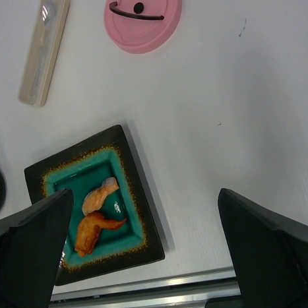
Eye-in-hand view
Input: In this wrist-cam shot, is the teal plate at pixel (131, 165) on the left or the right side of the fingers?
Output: left
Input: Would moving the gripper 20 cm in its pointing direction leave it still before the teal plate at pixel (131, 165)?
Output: nope
